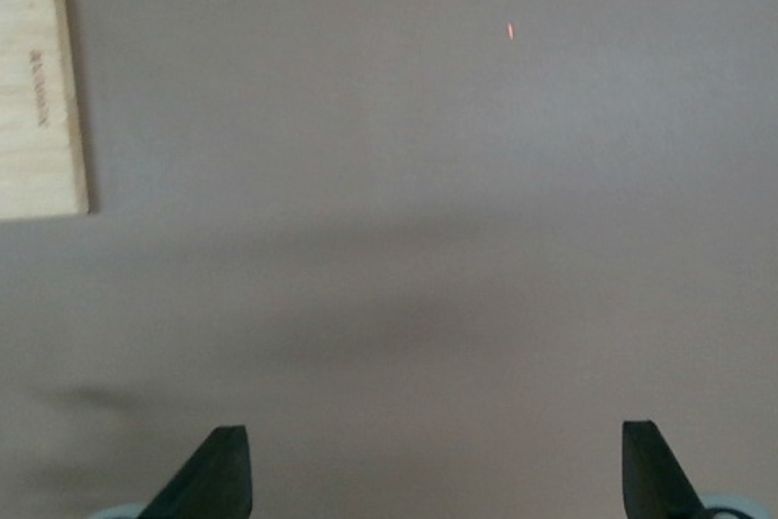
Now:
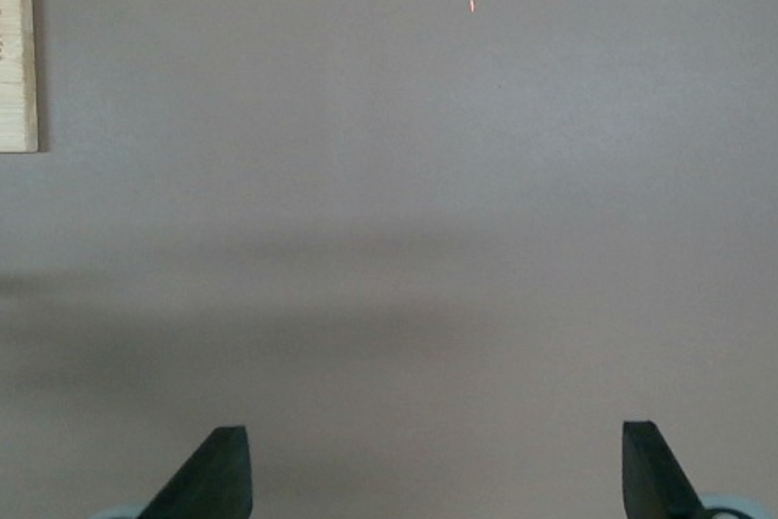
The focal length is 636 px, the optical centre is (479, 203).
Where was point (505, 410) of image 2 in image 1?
[574, 445]
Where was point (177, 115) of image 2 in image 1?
[221, 167]
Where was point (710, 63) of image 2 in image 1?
[767, 69]
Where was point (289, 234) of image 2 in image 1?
[340, 280]
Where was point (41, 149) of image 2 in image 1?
[92, 211]
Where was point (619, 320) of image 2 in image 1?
[689, 346]
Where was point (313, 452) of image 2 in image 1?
[381, 498]
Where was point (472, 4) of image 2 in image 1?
[511, 29]
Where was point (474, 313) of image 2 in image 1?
[535, 348]
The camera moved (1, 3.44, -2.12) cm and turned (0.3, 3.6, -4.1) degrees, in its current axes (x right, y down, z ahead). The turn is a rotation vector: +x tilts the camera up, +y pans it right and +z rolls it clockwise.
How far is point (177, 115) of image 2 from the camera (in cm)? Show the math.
In image 1: (221, 167)
Lens distortion: small
Without the rotation = (221, 167) rotated by (-0.3, -3.6, 4.1) degrees = (177, 149)
Parallax in y = 149 - 115 = 34 px
Pixels from centre = 149 - 203 = -54 px
Depth = (focal length * move down - pixels from centre * move ahead) / parallax = (636 * 3.44 - (-54) * (-2.12)) / 34 = (2187.84 - 114.48) / 34 = 2073.36 / 34 = 61.0 cm
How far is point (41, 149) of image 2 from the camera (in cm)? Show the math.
In image 1: (92, 211)
Lens distortion: small
Without the rotation = (92, 211) rotated by (-0.3, -3.6, 4.1) degrees = (35, 184)
Parallax in y = 184 - 149 = 35 px
Pixels from centre = 184 - 203 = -19 px
Depth = (focal length * move down - pixels from centre * move ahead) / parallax = (636 * 3.44 - (-19) * (-2.12)) / 35 = (2187.84 - 40.28) / 35 = 2147.56 / 35 = 61.4 cm
